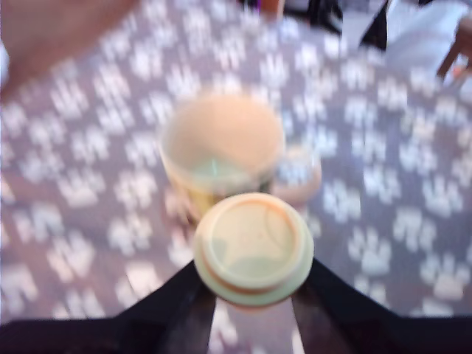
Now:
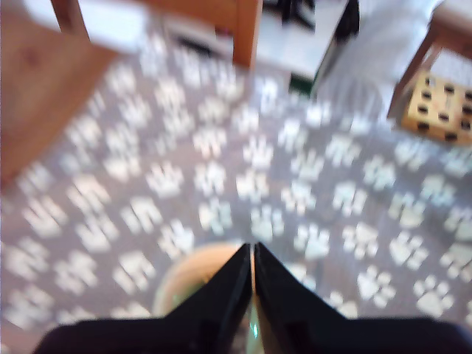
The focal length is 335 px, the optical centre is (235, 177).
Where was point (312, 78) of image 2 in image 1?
hidden
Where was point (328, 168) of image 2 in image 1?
[342, 91]
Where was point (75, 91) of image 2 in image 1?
[111, 14]
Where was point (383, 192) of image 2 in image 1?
[396, 113]
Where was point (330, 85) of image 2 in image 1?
hidden
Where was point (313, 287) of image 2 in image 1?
[317, 180]
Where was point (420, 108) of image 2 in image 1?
hidden
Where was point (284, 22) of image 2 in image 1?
[311, 26]
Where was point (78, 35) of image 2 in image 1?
out of view
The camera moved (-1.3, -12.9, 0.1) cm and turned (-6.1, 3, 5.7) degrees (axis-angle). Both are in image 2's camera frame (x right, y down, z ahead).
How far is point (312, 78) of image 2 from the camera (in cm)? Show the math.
In image 1: hidden, so can't triangulate
Depth ~ 86.1 cm
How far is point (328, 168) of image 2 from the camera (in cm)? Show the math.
In image 1: (342, 91)
Lens distortion: small
Without the rotation = (342, 91) rotated by (6.1, -3, -5.7) degrees = (315, 44)
Shift in y = 44 - 168 = -124 px
Pixels from centre = 44 - 177 = -133 px
Depth = (focal length * move down - pixels from centre * move ahead) / shift = (335 * (-12.9) - (-133) * 0.1) / (-124) = (-4321.5 - (-13.3)) / (-124) = -4308.2 / (-124) = 34.7 cm
